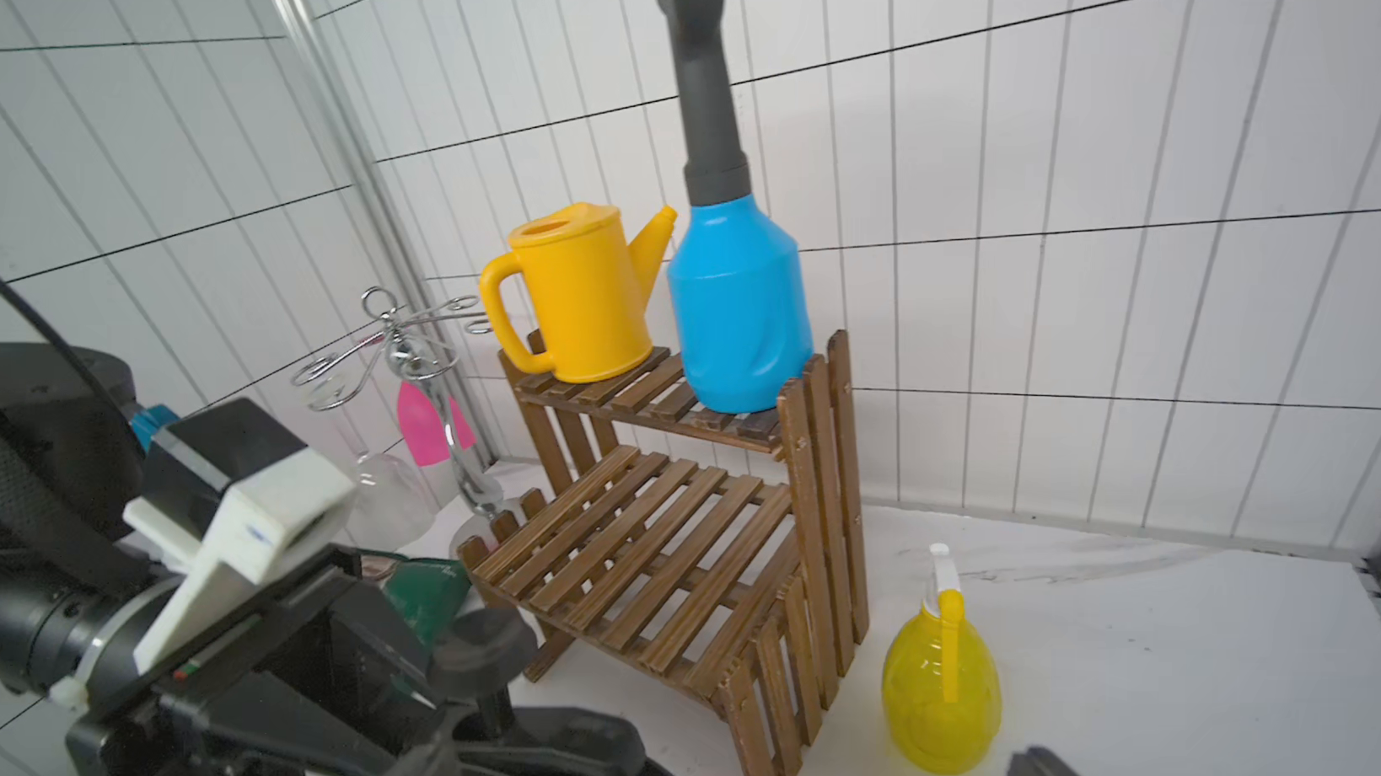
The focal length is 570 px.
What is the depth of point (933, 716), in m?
0.420
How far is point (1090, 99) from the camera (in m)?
0.467
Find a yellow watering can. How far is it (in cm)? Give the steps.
Pixel: (588, 275)
Edge pixels: (484, 270), (647, 299)
Apparent size = √((647 - 484)² + (299 - 270)²) = 166 px
Physical size ≈ 13.2 cm
Depth = focal length × physical size / apparent size = 570 × 13.2 / 166 = 45.3 cm
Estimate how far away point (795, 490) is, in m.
0.390
